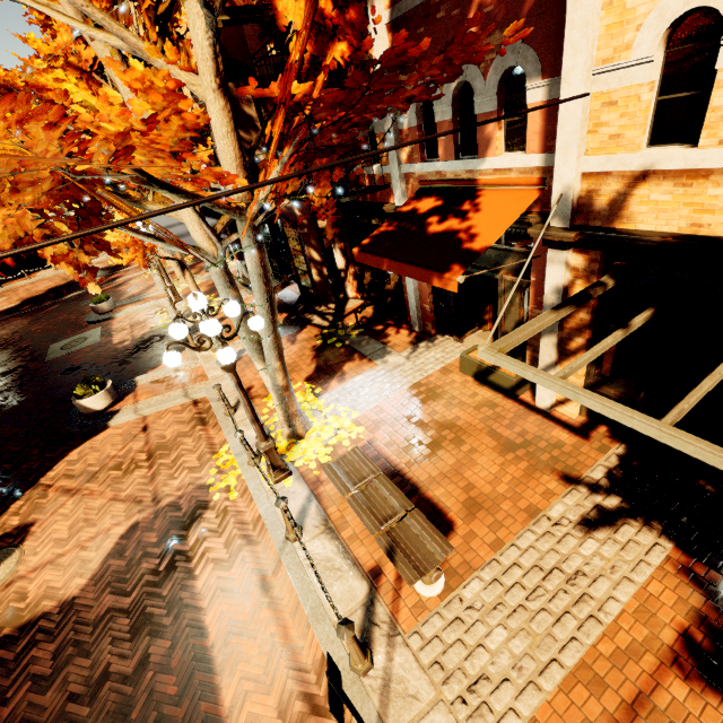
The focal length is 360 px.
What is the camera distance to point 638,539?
4.69m

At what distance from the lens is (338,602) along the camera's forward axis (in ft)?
15.7

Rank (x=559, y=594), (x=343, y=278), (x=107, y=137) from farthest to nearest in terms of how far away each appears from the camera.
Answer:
(x=343, y=278), (x=559, y=594), (x=107, y=137)

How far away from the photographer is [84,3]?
3.13 metres

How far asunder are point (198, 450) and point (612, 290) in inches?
331

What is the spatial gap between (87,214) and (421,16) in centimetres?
642

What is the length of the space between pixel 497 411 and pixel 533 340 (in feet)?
5.19

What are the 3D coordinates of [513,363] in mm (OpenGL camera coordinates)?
(1503, -17, -3576)

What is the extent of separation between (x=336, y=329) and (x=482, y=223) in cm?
627

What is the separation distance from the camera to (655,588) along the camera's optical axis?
425cm

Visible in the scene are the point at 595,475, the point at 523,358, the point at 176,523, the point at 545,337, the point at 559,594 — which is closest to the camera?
the point at 559,594

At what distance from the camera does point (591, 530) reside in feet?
16.1

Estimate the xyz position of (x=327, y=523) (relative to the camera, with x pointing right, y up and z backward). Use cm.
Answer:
(-55, -259, -578)

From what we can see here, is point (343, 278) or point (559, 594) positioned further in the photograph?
point (343, 278)

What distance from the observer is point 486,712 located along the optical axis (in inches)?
144

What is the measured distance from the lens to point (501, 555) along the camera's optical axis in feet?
16.0

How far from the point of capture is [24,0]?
3410 millimetres

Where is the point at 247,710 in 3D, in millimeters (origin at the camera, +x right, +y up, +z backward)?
(-1303, -3999, -4148)

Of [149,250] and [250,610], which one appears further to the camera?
[149,250]

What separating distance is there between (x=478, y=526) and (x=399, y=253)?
4684 mm

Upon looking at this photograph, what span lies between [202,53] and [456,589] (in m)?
6.82

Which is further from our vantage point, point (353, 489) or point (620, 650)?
point (353, 489)

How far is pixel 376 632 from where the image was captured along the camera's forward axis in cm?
441
